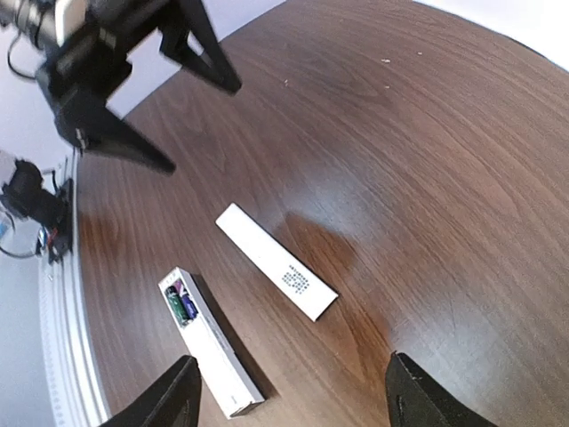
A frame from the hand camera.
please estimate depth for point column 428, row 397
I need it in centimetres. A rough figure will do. 6 cm
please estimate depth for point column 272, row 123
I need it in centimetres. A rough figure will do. 36 cm
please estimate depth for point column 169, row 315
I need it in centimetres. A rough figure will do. 28 cm
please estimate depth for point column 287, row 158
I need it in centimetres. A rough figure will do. 33 cm
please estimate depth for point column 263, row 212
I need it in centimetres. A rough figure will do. 30 cm
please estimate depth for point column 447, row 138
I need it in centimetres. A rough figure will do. 27 cm
